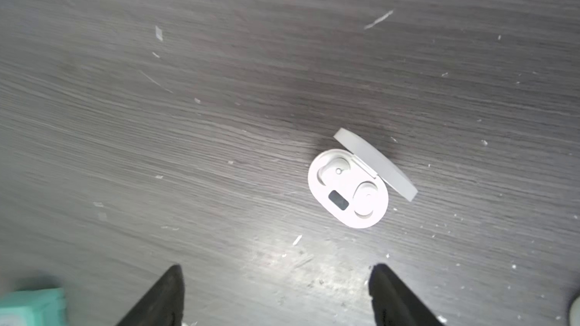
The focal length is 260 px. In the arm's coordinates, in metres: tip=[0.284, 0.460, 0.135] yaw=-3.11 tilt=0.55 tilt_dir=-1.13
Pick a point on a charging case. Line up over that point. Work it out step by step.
Charging case: at (348, 176)
Where the gripper would land: (311, 201)
Error right in the image ≈ 0.029 m
Error up in the image ≈ 0.023 m
Image right, in the arm's axes = (cos(yaw), sin(yaw)) = (cos(-3.11), sin(-3.11)) = (-1.000, -0.032)
Image up, in the arm's axes = (-sin(yaw), cos(yaw)) = (0.032, -1.000)
Move = error right · image right + error up · image up = 0.029 · (-1.000, -0.032) + 0.023 · (0.032, -1.000) = (-0.028, -0.024) m
New position = tip + move = (0.284, 0.460) + (-0.028, -0.024) = (0.256, 0.436) m
Distance to move = √((-0.028)² + (-0.024)²) = 0.037 m
Lined up to begin with (within 0.02 m)? 0.037 ≥ 0.02, so no
